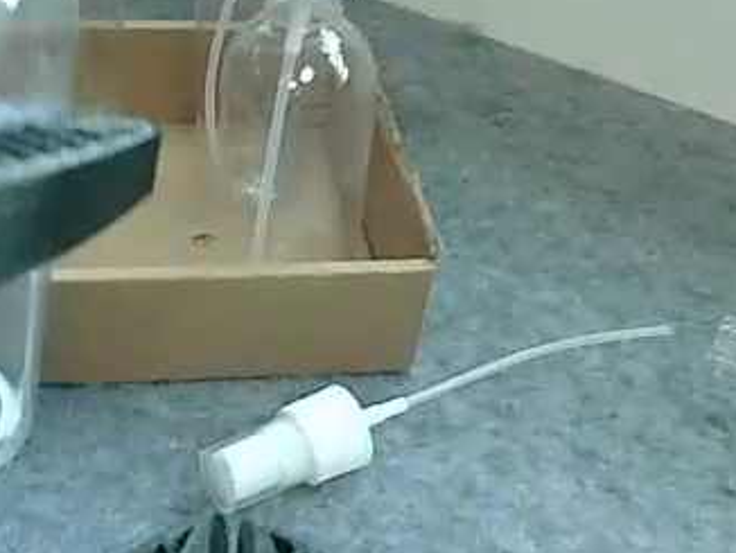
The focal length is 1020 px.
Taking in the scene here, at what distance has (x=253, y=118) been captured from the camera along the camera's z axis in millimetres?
277

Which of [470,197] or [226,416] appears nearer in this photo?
[226,416]

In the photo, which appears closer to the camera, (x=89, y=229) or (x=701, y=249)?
(x=89, y=229)

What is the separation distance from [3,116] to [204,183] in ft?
0.800

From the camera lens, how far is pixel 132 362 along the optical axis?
0.281 metres

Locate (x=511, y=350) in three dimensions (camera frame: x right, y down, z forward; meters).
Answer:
(0.044, 0.023, 0.318)

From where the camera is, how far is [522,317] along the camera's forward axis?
33.3 cm

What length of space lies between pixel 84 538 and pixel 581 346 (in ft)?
0.538

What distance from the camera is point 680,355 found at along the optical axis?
0.326 meters

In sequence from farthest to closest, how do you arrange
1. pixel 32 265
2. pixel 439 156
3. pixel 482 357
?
pixel 439 156, pixel 482 357, pixel 32 265

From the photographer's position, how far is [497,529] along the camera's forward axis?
0.260 metres

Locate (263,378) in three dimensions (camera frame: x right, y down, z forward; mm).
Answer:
(-31, 30, 296)

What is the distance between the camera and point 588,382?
0.310m

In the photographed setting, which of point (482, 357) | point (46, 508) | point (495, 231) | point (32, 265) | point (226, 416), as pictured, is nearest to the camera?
point (32, 265)

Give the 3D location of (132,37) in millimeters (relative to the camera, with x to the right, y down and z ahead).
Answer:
(-87, -88, 378)

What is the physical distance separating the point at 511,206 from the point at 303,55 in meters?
0.142

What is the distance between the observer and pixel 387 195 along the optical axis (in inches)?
12.95

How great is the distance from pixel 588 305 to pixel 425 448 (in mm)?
90

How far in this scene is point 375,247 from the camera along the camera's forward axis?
337 mm

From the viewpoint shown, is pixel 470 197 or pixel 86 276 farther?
pixel 470 197

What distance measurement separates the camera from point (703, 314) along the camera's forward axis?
13.54 inches

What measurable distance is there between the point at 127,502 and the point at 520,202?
198mm

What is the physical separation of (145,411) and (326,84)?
0.102 meters
